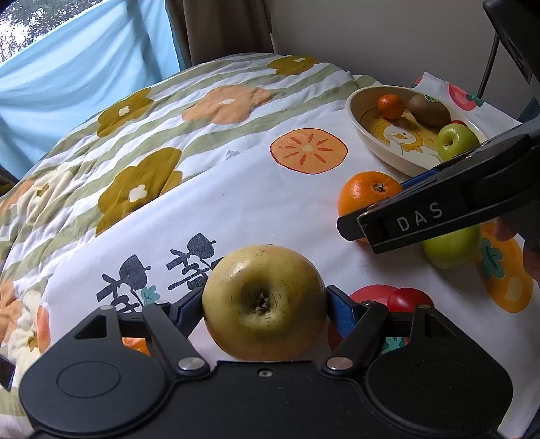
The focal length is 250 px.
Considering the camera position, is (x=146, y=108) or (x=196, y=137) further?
(x=146, y=108)

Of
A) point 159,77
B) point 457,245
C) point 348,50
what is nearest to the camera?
point 457,245

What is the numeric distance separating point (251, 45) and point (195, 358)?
1.594 meters

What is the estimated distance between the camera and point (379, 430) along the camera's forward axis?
3.7 cm

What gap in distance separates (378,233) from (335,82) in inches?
31.90

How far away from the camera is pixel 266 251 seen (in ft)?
0.411

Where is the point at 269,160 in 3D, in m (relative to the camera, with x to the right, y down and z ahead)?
(0.004, -0.080, 0.265)

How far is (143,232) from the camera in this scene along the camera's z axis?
0.228 meters

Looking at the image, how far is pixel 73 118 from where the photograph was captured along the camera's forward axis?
0.971 metres

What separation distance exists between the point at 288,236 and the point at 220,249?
5.7cm

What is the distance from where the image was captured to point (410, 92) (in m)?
0.286

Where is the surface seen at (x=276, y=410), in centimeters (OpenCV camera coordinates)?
(0.3, 3.9, 4.6)

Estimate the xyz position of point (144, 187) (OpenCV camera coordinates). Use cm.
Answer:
(-29.2, -11.2, 55.1)

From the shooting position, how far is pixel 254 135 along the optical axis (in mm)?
610

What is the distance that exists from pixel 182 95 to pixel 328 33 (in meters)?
0.733

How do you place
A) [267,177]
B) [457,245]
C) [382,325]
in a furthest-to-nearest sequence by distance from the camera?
[267,177] → [457,245] → [382,325]

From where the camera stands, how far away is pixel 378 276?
17.8 centimetres

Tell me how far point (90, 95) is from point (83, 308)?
4.527 ft

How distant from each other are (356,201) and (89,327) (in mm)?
177

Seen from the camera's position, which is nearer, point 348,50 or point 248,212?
point 248,212

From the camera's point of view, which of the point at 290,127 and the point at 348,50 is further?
the point at 348,50

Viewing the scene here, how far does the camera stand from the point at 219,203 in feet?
0.780

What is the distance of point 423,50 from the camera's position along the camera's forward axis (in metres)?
0.590
